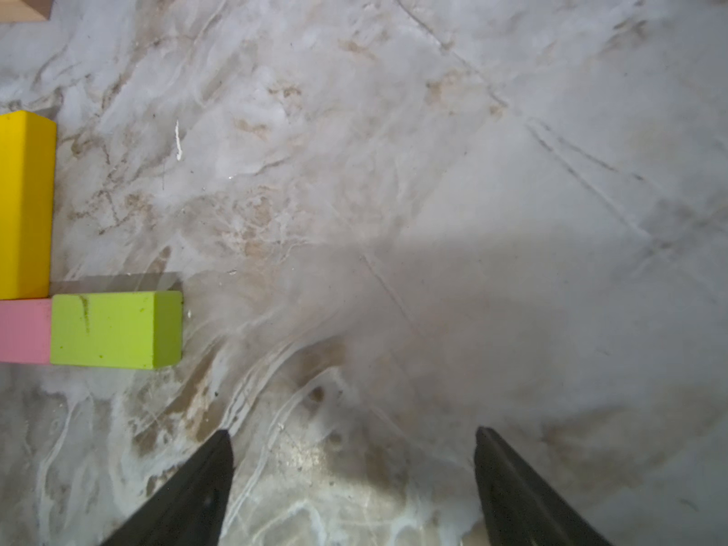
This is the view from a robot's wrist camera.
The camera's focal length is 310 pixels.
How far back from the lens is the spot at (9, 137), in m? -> 0.151 meters
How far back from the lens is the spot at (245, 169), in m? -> 0.133 meters
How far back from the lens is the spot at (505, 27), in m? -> 0.110 meters
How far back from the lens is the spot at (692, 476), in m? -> 0.092 meters
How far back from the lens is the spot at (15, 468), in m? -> 0.156 meters
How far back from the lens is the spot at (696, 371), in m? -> 0.093 meters
